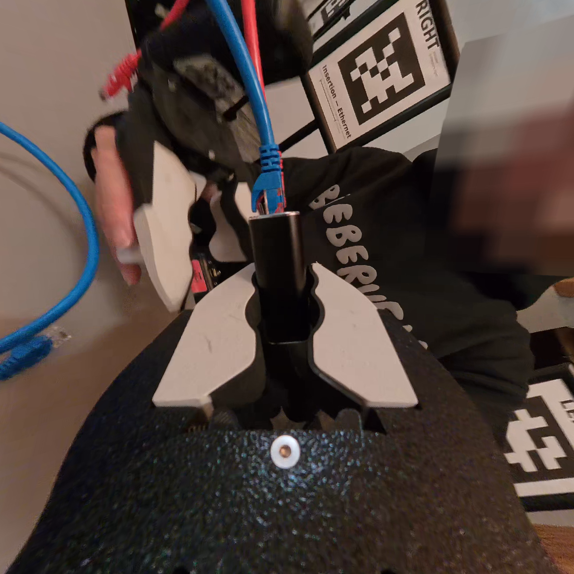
Q: Report the depth value at the surface at (287, 247). Reply in plain English.
A: Relative to the camera, the surface at (287, 247) sits at a depth of 10.0 cm.
Q: Determine whether the surface at (25, 369) is positioned farther from the camera than the surface at (340, 309). (Y/N)
A: Y
Q: Going by depth from the camera, is the surface at (60, 412) the nearer one relative to the surface at (113, 279)? (Y/N)
A: Y
